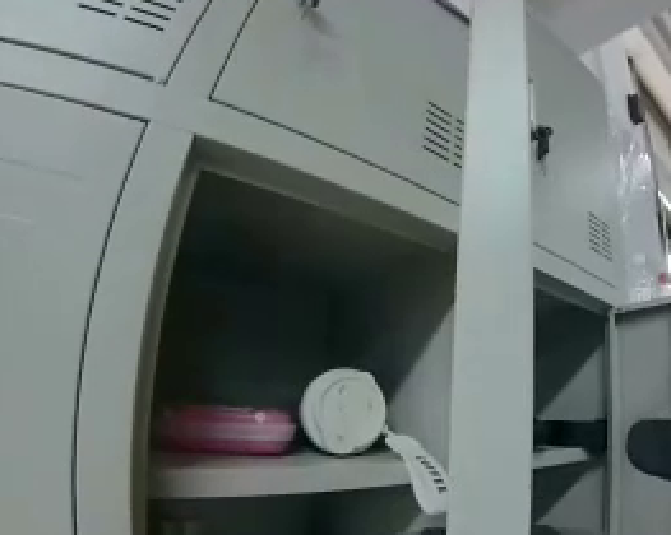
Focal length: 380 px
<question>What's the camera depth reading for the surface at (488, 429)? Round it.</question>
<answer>9 centimetres</answer>
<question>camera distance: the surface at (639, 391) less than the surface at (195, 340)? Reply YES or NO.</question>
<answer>YES</answer>
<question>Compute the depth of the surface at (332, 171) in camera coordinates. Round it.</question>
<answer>30 centimetres</answer>
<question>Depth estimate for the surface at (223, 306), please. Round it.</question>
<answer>58 centimetres</answer>
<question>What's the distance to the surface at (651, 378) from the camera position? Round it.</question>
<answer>37 centimetres</answer>
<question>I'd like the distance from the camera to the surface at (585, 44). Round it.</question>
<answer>126 centimetres</answer>
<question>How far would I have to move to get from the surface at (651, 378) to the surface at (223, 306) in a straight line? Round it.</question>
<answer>61 centimetres</answer>
